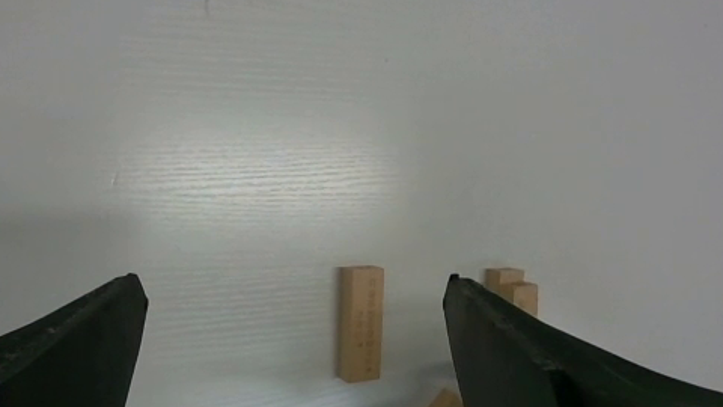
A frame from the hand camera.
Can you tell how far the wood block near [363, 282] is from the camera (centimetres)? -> 38.1 centimetres
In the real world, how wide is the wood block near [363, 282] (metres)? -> 0.028 metres
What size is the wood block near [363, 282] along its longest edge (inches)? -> 3.0 inches
